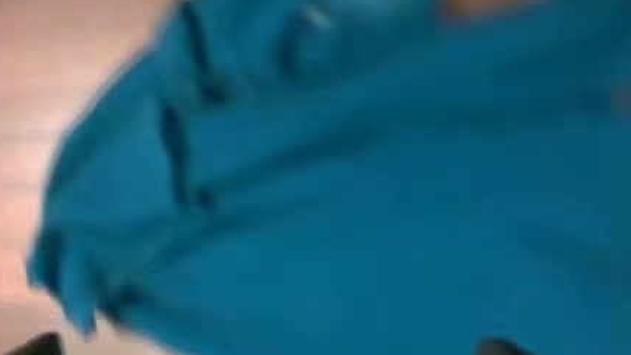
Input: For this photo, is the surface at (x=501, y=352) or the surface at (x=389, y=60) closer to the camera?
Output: The surface at (x=501, y=352).
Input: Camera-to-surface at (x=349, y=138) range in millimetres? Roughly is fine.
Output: 333 mm.
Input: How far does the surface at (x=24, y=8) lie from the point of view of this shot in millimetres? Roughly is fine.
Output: 429 mm.
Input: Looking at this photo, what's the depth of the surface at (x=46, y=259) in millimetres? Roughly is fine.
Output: 333 mm.
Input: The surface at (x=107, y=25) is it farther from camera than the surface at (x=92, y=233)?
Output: Yes.
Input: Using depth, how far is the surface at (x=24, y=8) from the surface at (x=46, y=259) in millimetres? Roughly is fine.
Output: 253 mm.
